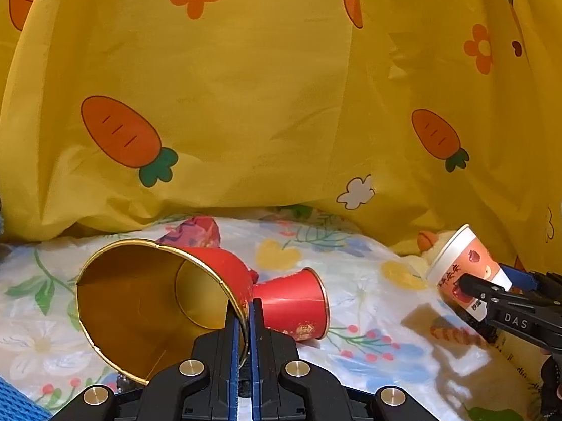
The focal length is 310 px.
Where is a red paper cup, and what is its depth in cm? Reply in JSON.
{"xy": [294, 300], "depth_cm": 25.8}
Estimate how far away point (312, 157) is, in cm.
39.0
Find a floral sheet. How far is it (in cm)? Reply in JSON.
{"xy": [392, 332], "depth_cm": 30.1}
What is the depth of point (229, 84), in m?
0.344
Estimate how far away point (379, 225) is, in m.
0.535
